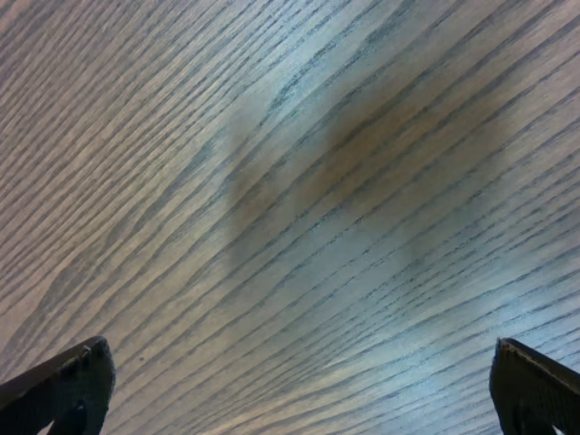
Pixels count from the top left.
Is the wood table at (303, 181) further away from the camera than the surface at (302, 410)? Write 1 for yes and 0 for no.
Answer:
0
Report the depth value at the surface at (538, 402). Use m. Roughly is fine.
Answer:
~0.08 meters
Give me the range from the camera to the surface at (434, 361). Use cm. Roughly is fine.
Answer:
~18 centimeters
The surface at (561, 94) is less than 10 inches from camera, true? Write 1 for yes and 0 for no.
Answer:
1
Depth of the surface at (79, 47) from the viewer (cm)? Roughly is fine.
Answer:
~17 centimeters
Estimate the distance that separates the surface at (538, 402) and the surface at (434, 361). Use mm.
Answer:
~114 millimeters
